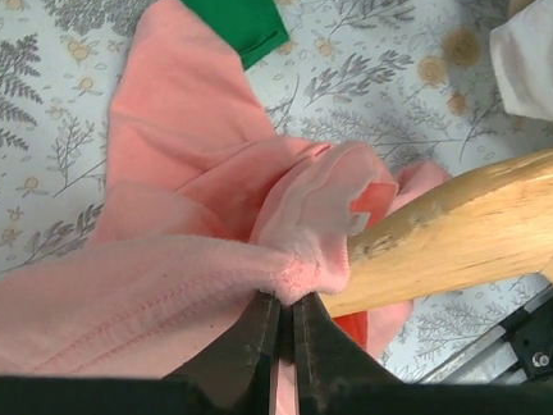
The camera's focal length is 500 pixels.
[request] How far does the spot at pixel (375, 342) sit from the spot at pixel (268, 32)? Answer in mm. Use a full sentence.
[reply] The estimated distance from the spot at pixel (375, 342) to the spot at pixel (268, 32) is 263 mm.
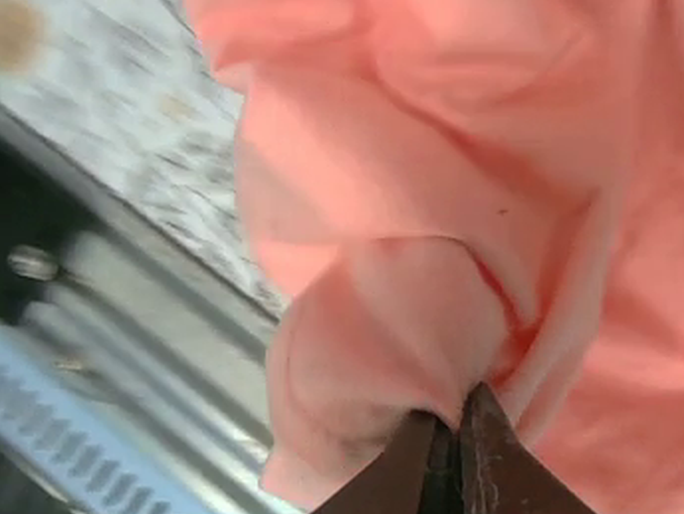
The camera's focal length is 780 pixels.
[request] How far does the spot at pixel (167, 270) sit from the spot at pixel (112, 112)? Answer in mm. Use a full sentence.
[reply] The estimated distance from the spot at pixel (167, 270) to the spot at pixel (112, 112) is 81 mm.
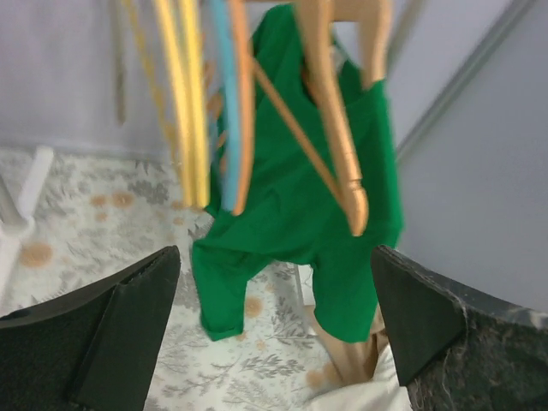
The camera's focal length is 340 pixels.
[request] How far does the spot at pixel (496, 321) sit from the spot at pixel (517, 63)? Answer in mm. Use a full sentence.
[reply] The estimated distance from the spot at pixel (496, 321) to the spot at pixel (517, 63) is 740 mm.
